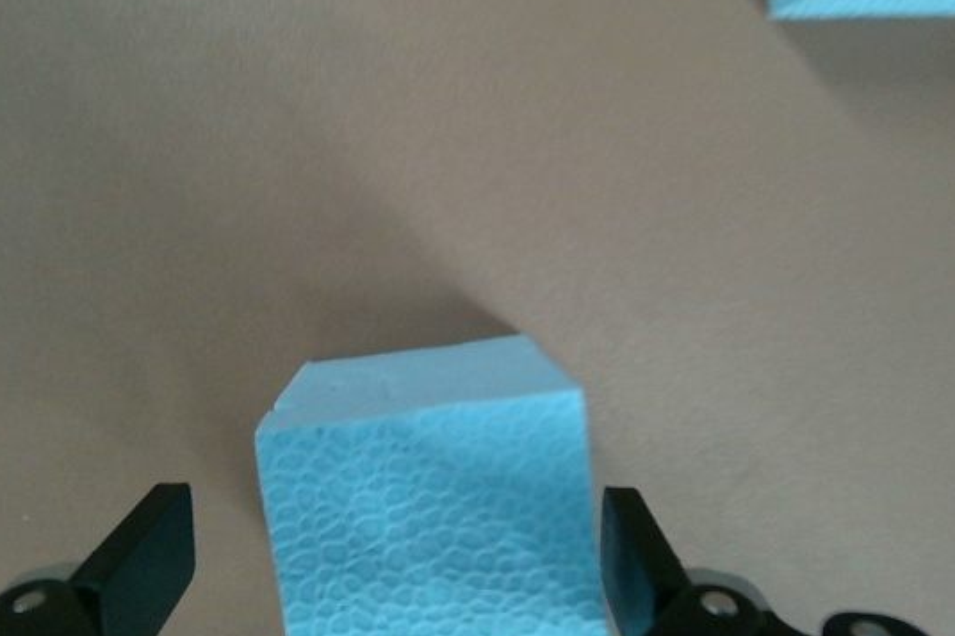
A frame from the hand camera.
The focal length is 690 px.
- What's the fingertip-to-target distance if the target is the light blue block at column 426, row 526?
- Around 4.3cm
